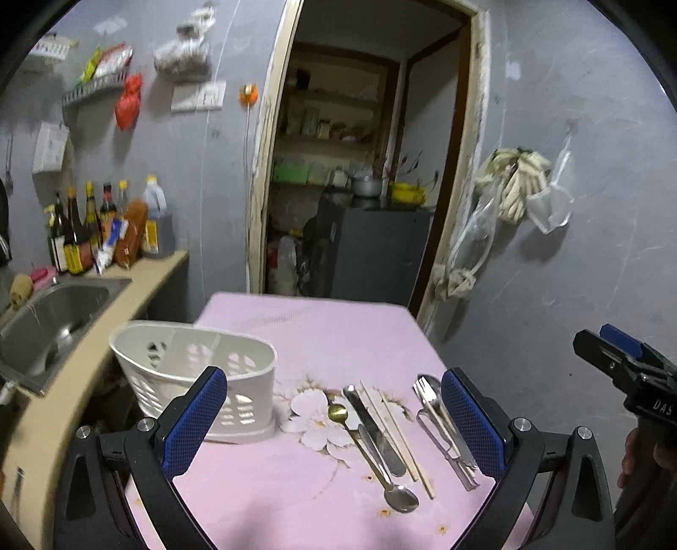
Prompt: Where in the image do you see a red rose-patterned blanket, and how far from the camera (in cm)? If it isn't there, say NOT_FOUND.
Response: NOT_FOUND

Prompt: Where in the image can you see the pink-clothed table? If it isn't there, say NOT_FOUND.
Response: (338, 330)

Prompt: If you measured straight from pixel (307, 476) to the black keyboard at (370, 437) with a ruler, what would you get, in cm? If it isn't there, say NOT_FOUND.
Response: NOT_FOUND

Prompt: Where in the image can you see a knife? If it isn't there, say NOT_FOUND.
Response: (372, 427)

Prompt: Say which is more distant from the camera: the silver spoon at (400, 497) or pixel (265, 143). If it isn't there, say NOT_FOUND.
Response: Pixel (265, 143), it's more distant.

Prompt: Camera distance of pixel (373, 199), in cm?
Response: The depth is 140.2 centimetres.

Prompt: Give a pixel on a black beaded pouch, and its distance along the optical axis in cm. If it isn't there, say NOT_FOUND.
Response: NOT_FOUND

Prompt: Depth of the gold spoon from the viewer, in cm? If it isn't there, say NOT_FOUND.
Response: Roughly 33.3 centimetres.

